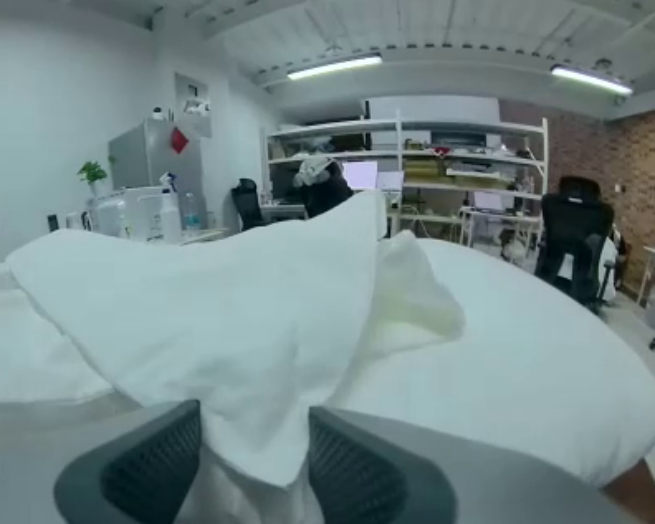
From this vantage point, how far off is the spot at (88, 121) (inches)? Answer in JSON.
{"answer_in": 44.9}
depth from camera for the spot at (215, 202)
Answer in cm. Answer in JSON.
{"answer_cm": 239.9}
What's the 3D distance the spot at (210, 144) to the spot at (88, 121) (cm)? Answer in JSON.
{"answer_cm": 121.9}
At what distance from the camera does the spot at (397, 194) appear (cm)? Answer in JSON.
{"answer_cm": 278.8}
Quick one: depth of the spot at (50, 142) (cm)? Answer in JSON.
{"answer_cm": 89.9}
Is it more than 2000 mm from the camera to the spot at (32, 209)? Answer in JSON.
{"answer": false}
